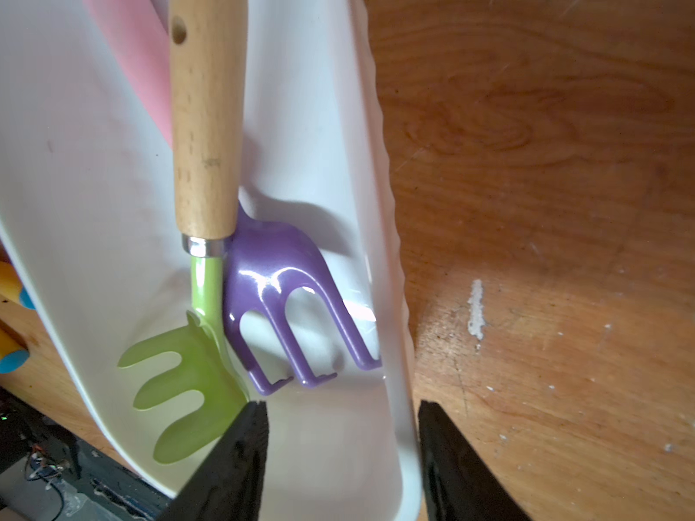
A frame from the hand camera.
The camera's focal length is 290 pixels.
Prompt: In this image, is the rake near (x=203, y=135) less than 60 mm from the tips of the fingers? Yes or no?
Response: No.

